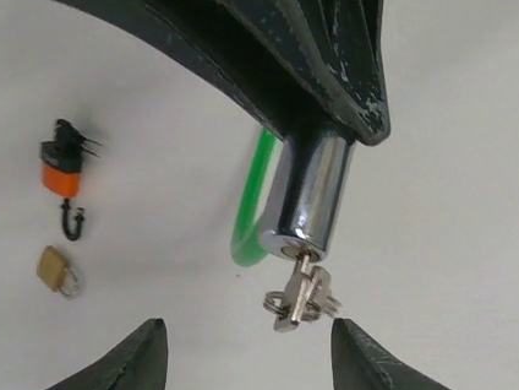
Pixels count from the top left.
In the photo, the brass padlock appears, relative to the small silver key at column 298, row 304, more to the left.
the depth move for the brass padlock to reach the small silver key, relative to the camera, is closer
